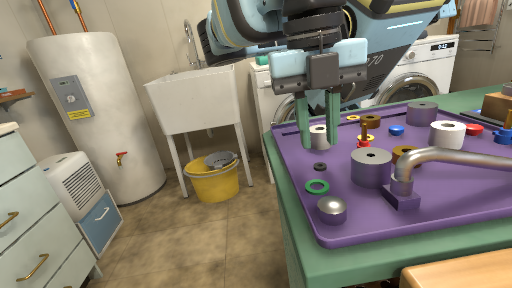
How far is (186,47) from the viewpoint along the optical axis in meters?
1.863

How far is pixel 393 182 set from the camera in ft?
0.812

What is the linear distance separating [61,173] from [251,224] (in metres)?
1.041

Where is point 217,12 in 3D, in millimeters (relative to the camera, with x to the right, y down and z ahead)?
(-56, -193, 337)

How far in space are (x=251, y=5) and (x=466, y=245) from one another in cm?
34.0

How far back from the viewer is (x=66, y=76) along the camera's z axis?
1362 millimetres

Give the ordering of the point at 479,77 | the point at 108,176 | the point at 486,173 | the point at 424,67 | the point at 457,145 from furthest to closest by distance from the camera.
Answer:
the point at 479,77 > the point at 108,176 > the point at 424,67 > the point at 457,145 > the point at 486,173

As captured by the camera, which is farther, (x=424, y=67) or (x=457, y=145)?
(x=424, y=67)

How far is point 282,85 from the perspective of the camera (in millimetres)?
275

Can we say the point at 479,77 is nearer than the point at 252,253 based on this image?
No

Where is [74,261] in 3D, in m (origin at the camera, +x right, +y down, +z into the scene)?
(-0.814, 0.527, 1.032)

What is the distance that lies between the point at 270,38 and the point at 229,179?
4.453 ft

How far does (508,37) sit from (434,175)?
330.5cm

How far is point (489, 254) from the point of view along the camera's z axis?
194 millimetres

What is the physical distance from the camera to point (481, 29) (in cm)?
249.3

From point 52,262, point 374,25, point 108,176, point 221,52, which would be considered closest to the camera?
point 221,52

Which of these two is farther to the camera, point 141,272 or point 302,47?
point 141,272

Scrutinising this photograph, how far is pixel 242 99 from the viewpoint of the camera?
6.778 ft

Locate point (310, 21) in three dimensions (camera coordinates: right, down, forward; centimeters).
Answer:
(5.7, -12.7, 23.9)

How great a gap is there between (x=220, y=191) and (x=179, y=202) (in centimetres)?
35.5

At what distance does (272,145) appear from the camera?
1.509 ft

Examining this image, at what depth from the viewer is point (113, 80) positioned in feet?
4.979

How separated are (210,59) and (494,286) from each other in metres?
0.514
